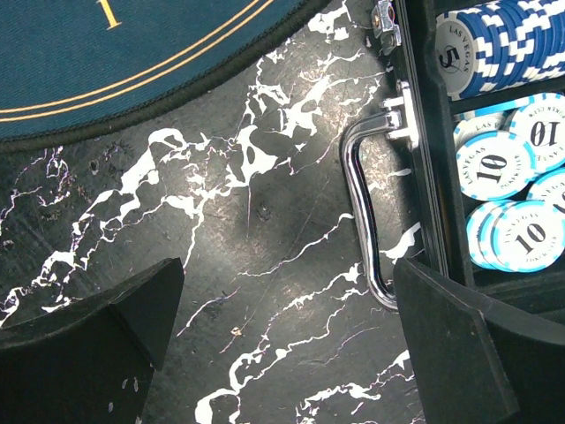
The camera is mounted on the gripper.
Prompt: I'd like the distance from the camera to the spot at (106, 271). Reply in plain English.
Response: The camera is 24.1cm from the spot at (106, 271).

Prompt: I'd like the distance from the camera to the spot at (303, 115). Reply in plain English.
Response: The camera is 21.6cm from the spot at (303, 115).

Prompt: I'd like the distance from the camera to the spot at (548, 168). Reply in plain English.
Response: The camera is 19.5cm from the spot at (548, 168).

Prompt: I'd like the distance from the camera to the spot at (267, 332). Reply in plain English.
Response: The camera is 24.3cm from the spot at (267, 332).

Prompt: I'd like the distance from the camera to the spot at (103, 47). Reply in plain English.
Response: The camera is 21.1cm from the spot at (103, 47).

Prompt: I'd like the distance from the camera to the spot at (60, 236). Reply in plain English.
Response: The camera is 23.8cm from the spot at (60, 236).

